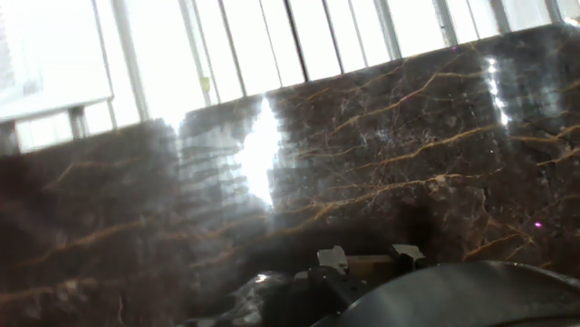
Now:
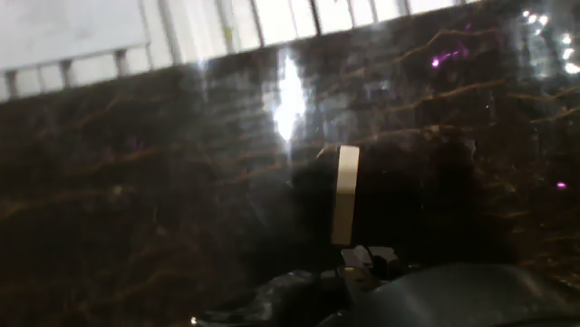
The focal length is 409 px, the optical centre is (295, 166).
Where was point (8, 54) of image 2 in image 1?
out of view
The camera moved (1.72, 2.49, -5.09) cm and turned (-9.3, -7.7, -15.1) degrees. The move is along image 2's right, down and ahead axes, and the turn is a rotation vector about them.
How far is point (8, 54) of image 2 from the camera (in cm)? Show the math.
Same point in image 1: out of view, so can't triangulate
Depth by eye ≈ 27.8 cm
